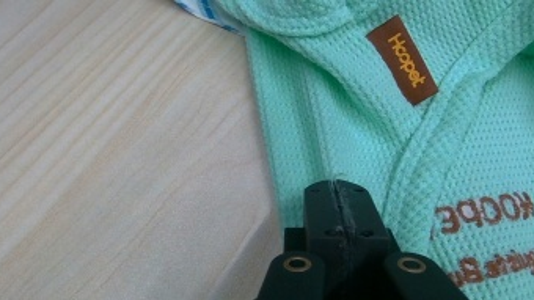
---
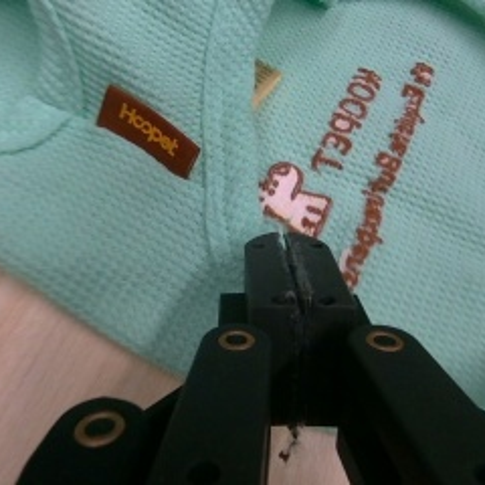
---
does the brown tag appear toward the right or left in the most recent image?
left
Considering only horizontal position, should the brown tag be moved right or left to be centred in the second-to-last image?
left
